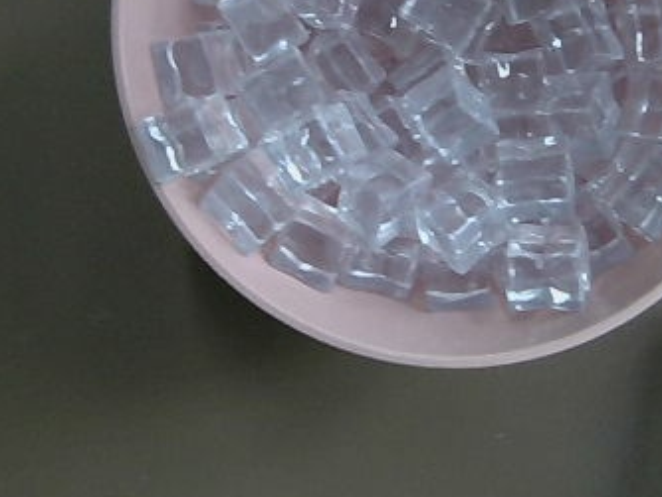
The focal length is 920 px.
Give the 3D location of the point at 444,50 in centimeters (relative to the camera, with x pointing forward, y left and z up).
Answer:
(32.8, -4.1, 7.2)

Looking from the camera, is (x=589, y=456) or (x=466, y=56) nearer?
(x=466, y=56)

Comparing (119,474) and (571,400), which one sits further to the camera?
(119,474)

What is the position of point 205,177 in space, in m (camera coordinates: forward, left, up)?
(0.303, 0.041, 0.023)

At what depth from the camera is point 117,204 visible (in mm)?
379

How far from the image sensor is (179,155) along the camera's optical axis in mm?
288

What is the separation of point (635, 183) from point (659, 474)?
4.87 inches

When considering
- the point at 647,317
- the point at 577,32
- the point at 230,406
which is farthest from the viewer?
the point at 230,406

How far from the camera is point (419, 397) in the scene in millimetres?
370

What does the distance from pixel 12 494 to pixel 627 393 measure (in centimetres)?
25.1

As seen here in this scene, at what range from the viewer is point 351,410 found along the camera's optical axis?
37.4 cm

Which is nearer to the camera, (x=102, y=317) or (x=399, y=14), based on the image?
(x=399, y=14)

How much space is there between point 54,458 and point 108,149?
5.02 inches

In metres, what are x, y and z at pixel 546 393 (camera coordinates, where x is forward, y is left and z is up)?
(0.364, -0.085, -0.057)

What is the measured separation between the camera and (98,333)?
1.264 feet

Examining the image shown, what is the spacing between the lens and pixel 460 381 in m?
0.368

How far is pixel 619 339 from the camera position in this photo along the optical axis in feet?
1.174

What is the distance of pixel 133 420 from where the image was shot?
1.268ft

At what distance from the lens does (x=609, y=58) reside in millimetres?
318

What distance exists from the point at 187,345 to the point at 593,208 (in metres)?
0.171

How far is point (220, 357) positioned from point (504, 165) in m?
0.139

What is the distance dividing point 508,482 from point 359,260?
4.70 inches

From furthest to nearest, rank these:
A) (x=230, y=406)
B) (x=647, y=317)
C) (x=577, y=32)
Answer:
(x=230, y=406) → (x=647, y=317) → (x=577, y=32)
